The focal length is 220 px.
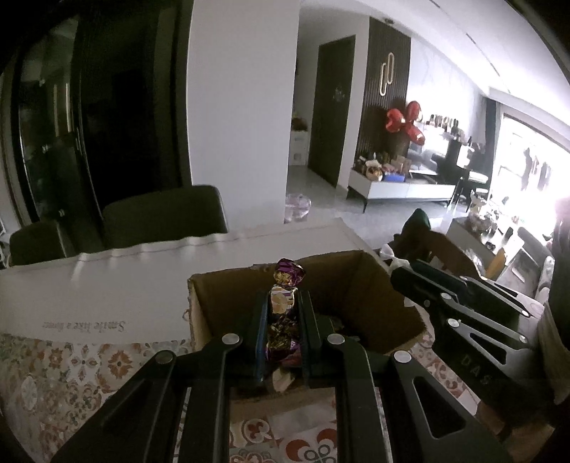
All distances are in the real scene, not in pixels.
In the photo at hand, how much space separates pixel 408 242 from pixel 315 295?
450 mm

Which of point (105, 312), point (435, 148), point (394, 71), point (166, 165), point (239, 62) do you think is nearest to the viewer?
point (105, 312)

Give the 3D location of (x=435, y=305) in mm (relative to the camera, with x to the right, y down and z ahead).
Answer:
(90, 37, 101)

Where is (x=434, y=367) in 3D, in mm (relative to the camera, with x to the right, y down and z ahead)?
(270, 223, 273)

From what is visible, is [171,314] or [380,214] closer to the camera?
[171,314]

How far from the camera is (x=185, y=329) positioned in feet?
1.081

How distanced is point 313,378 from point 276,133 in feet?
4.280

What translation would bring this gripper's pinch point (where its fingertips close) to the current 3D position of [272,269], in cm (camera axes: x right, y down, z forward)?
(-1.2, -0.3, 12.5)

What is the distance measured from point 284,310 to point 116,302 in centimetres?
42.4

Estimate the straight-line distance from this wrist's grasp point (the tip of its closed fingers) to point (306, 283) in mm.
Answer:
161

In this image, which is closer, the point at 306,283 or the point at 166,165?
the point at 306,283

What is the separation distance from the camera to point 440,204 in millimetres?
2876

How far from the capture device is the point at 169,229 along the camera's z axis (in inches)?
20.97

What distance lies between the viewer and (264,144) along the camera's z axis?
3.904 feet

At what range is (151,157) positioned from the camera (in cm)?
112.3

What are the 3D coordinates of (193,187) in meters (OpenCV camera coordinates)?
(-0.240, -0.149, 0.549)

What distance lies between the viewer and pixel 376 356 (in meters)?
0.070

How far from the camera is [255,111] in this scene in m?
1.055

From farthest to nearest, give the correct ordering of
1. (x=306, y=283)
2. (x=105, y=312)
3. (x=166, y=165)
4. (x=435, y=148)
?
(x=435, y=148) → (x=166, y=165) → (x=105, y=312) → (x=306, y=283)

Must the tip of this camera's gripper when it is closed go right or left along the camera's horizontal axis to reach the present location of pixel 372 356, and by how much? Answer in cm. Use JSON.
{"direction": "right", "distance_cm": 3.5}

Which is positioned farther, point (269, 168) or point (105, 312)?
point (269, 168)

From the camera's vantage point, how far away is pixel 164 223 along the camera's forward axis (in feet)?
1.723

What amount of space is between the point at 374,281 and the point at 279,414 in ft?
0.741

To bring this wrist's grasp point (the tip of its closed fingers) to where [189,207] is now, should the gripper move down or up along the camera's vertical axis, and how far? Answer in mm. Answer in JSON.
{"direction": "up", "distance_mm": 128}

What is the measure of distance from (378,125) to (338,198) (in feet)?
3.389

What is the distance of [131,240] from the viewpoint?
1.627 ft

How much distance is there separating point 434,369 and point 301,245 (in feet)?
1.356
